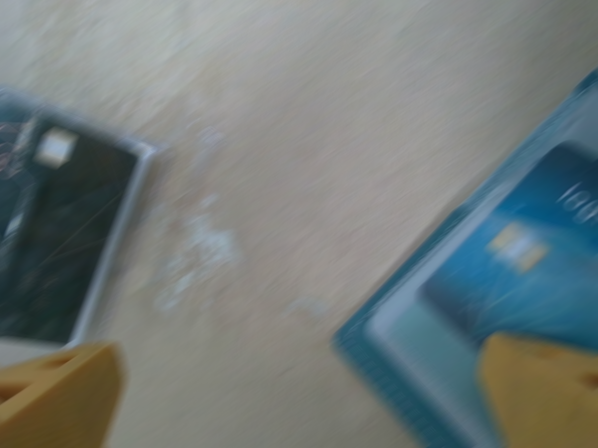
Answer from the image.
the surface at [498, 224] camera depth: 0.10 m
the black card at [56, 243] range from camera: 0.14 m
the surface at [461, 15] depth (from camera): 0.12 m
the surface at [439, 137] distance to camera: 0.11 m
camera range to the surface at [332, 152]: 0.13 m
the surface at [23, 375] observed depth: 0.07 m
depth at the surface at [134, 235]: 0.15 m
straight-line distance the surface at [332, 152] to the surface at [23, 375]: 0.10 m
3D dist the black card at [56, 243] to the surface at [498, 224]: 0.15 m
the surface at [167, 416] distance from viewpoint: 0.14 m
